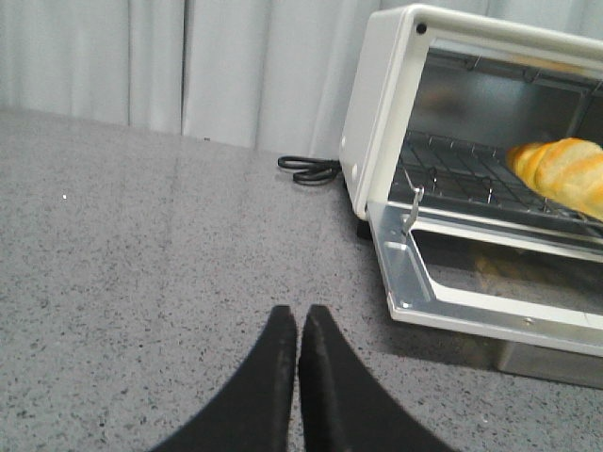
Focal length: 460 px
From the hand's current position, the whole bread is to the right.
Straight-line range from the fingertips to the oven: 12.2 inches.
The whole bread lies ahead of the gripper tips, along the gripper axis, by 10.5 inches.
